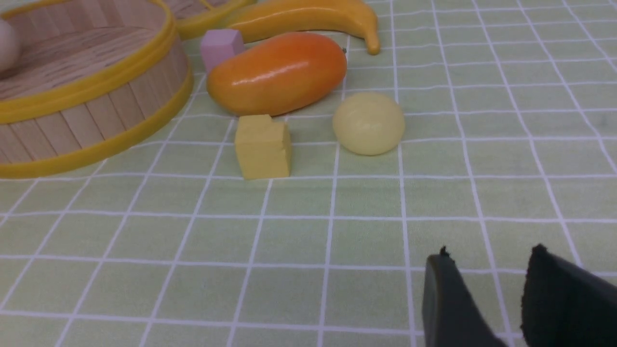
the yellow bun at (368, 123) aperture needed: 54 mm
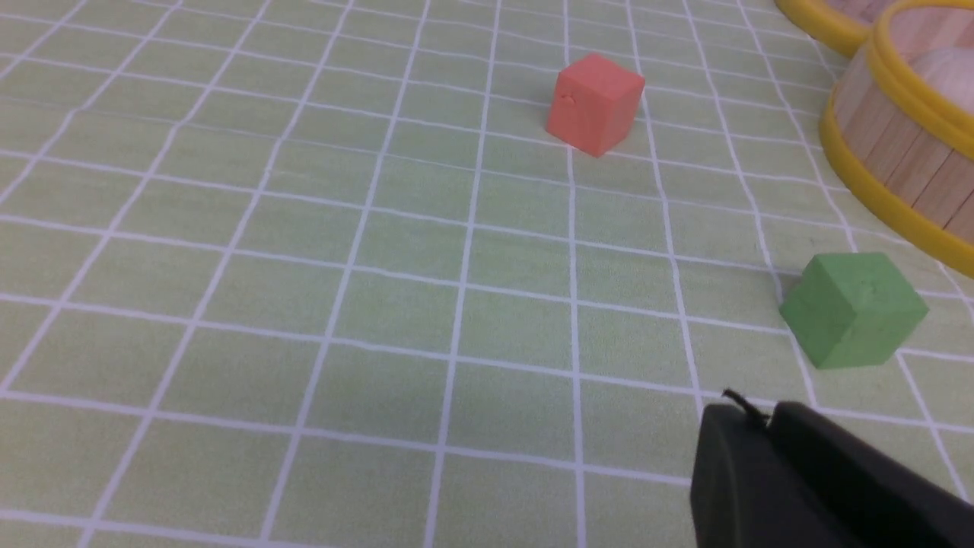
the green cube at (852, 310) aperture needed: 49 mm
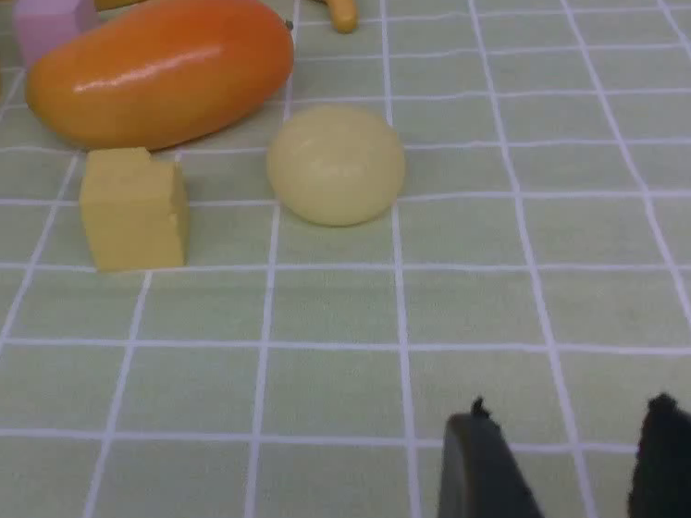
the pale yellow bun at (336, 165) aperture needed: 54 mm
